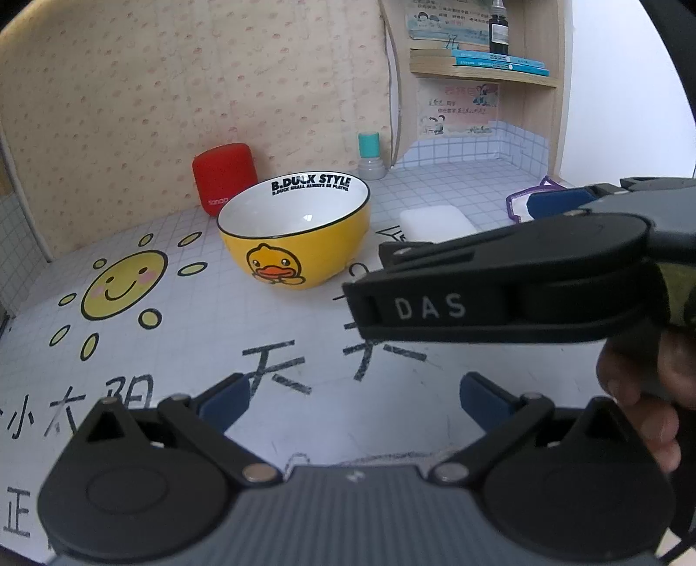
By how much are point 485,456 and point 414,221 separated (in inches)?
9.68

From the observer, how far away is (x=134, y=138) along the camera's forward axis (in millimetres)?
317

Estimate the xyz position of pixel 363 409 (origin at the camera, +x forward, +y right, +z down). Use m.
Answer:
(0.173, 0.004, 0.060)

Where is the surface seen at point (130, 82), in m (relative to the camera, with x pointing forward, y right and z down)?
(0.262, -0.284, -0.277)

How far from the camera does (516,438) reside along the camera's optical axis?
2.58 inches

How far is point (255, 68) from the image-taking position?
12.31 inches

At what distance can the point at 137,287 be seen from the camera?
278 mm

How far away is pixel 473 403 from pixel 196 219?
391 mm

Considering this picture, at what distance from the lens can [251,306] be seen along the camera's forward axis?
243 mm

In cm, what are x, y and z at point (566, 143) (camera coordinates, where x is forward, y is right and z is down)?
(36.8, 31.6, -23.7)

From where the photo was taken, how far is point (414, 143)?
0.421 m

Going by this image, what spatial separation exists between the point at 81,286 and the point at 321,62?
0.410 m

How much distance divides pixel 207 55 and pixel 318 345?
14.68 inches

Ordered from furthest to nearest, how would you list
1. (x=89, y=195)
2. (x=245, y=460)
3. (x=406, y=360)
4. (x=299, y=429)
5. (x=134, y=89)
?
(x=89, y=195)
(x=134, y=89)
(x=406, y=360)
(x=299, y=429)
(x=245, y=460)

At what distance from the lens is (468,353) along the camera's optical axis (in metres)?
0.194

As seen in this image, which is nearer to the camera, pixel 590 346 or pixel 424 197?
pixel 590 346

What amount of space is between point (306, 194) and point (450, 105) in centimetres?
28.5

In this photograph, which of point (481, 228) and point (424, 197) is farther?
point (424, 197)

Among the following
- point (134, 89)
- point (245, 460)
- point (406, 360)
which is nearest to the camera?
point (245, 460)

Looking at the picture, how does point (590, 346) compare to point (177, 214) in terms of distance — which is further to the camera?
point (177, 214)

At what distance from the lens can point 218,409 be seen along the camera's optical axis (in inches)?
4.04

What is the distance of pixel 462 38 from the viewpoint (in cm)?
32.0

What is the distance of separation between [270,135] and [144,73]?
0.662 ft
